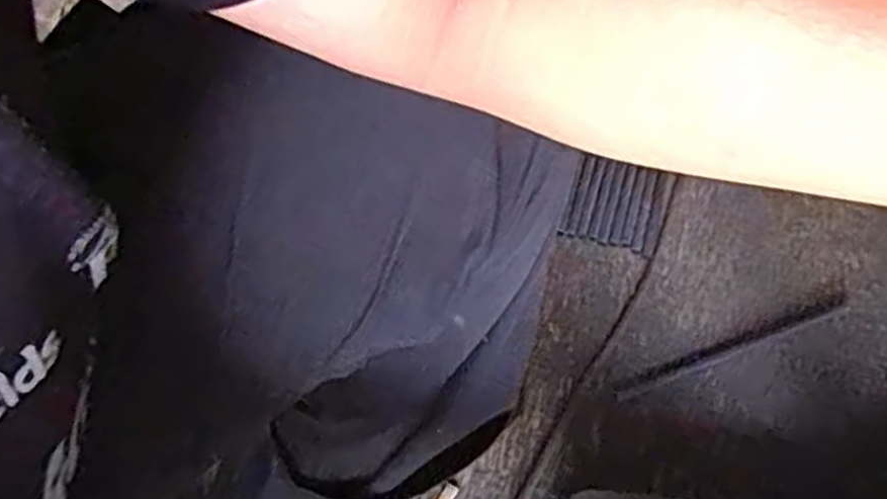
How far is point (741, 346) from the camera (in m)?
0.777
